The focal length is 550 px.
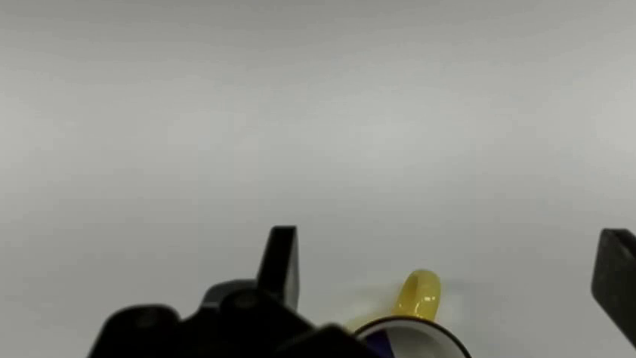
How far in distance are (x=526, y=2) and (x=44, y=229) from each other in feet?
1.385

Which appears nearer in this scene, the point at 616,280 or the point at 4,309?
the point at 616,280

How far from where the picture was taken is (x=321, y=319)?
16.48 inches

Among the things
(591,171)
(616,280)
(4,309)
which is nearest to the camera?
(616,280)

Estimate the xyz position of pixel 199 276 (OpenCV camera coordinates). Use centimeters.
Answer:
(-8.8, 7.3, 42.0)

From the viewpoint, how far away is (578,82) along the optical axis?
0.450m

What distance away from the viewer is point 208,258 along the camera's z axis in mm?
422

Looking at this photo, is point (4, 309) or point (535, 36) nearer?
point (4, 309)

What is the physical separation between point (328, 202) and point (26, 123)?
0.771ft

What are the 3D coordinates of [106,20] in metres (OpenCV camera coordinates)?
(-0.164, -0.124, 0.443)

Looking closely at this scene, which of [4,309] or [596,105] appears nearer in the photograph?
[4,309]

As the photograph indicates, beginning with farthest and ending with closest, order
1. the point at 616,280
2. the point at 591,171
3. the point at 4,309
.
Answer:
the point at 591,171
the point at 4,309
the point at 616,280

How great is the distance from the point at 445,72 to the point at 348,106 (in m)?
0.085

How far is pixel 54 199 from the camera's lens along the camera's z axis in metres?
0.423

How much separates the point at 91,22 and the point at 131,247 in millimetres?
178

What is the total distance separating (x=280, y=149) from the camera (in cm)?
43.5

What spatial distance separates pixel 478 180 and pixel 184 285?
24.1 centimetres

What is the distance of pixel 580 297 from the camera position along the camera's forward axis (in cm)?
42.7

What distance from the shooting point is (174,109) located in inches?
17.15

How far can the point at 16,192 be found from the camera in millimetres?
423

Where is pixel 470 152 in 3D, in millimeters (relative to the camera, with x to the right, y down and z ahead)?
(123, -21, 439)

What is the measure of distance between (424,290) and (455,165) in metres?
0.125

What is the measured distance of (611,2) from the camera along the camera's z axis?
46.1cm
